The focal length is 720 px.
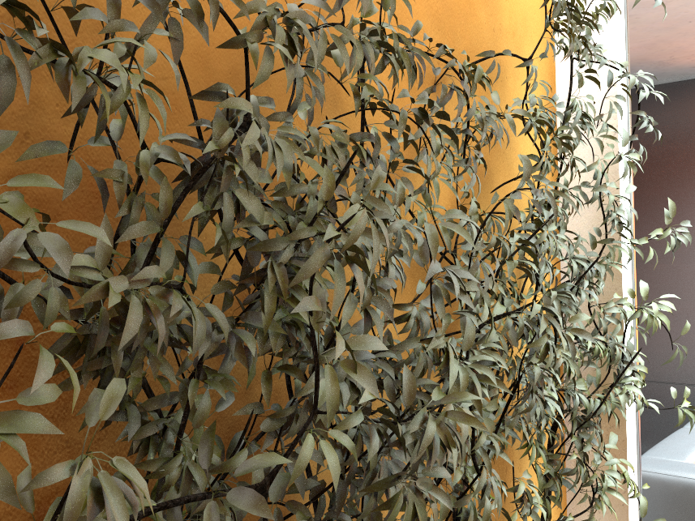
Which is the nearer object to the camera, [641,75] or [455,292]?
[455,292]

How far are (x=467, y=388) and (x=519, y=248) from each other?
21.8 inches

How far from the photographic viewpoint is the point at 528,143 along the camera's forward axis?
2.75 meters

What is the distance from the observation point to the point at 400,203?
4.79 ft

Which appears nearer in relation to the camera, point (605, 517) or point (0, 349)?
point (0, 349)

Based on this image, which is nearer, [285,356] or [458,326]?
[285,356]

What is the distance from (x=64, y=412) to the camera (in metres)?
1.27

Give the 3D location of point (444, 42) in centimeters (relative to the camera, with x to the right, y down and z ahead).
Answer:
(31, -70, 228)

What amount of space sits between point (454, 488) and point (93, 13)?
4.51 ft

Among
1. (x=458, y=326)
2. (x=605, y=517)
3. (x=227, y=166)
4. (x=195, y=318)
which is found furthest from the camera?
(x=605, y=517)

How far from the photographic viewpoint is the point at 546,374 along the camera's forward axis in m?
1.73

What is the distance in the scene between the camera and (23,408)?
122cm

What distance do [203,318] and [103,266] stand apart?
7.6 inches

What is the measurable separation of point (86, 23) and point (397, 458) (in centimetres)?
102

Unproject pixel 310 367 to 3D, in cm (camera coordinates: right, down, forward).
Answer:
(-7, 20, 136)

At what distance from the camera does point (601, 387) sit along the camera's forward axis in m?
2.86

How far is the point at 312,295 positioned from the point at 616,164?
6.92 ft

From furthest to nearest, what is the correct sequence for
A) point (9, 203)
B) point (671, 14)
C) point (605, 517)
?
point (671, 14) > point (605, 517) > point (9, 203)

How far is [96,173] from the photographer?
1107 mm

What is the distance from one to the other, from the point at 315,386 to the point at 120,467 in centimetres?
33

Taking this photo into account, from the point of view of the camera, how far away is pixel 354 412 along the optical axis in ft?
3.63

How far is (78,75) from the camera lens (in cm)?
95

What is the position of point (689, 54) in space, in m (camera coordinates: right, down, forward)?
(2.36, -1.42, 4.91)
